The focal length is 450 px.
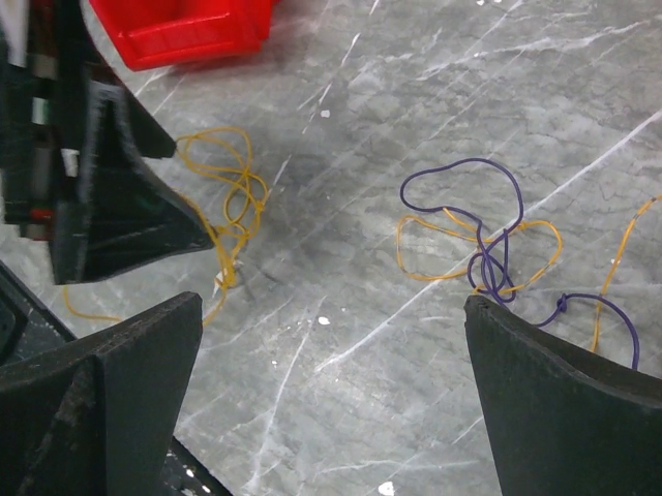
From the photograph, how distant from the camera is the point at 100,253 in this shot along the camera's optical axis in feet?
0.725

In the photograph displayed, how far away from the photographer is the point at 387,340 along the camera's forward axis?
0.274m

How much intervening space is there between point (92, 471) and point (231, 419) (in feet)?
0.774

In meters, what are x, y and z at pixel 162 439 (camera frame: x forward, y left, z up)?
(0.120, 0.044, -0.051)

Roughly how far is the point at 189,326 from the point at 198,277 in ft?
0.679

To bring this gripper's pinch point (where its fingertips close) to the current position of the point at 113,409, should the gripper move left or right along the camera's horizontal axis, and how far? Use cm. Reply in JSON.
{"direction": "left", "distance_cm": 4.6}

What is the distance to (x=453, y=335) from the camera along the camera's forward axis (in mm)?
259

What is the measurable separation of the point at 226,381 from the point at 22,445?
25.6 cm

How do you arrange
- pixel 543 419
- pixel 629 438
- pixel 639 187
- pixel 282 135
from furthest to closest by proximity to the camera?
pixel 282 135 → pixel 639 187 → pixel 543 419 → pixel 629 438

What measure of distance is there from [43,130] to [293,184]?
0.156 metres

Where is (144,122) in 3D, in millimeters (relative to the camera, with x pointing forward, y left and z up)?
(296, 121, 82)

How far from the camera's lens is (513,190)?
10.11 inches

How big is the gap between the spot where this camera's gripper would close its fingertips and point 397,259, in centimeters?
13.6

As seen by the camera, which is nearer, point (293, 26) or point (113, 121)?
point (113, 121)

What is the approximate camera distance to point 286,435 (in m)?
0.293

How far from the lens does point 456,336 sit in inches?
10.17

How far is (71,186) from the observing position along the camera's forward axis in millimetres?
197

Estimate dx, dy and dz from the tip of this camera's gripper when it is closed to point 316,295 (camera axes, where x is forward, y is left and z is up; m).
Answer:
(0.149, 0.010, -0.013)

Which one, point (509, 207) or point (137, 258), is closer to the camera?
point (137, 258)

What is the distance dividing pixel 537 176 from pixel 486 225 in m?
0.040

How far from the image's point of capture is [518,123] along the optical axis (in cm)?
26.0

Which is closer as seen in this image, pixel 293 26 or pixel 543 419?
pixel 543 419

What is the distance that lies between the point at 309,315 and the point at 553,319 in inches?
5.80

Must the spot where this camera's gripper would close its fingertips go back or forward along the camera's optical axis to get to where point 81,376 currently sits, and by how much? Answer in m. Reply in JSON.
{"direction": "back", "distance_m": 0.065}

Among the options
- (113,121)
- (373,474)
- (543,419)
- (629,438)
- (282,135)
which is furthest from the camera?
(282,135)

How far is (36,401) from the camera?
7.3cm

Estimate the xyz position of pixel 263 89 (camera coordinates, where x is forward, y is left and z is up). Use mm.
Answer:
(338, 51, 119)
